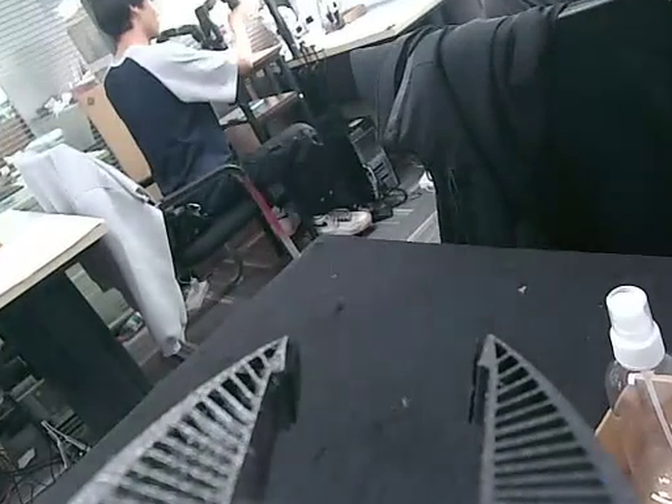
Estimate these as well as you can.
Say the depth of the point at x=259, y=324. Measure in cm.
66.0 cm, roughly.
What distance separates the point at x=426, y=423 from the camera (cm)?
I'd estimate 44.1 cm.
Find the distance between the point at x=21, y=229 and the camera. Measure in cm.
Roughly 165.4 cm from the viewpoint.
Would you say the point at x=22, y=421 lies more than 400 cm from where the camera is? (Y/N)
N.
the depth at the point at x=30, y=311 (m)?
1.441 m, roughly.
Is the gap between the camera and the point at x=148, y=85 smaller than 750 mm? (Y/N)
N.
